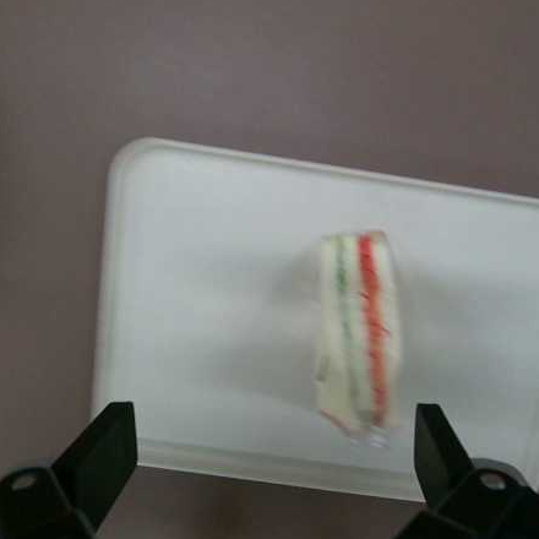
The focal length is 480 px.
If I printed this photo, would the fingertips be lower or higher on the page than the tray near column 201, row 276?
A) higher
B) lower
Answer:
B
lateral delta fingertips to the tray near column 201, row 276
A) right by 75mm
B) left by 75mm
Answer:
B
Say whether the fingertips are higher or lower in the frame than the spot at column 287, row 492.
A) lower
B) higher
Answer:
B
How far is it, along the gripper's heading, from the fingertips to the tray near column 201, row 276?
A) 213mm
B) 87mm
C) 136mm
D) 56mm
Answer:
A
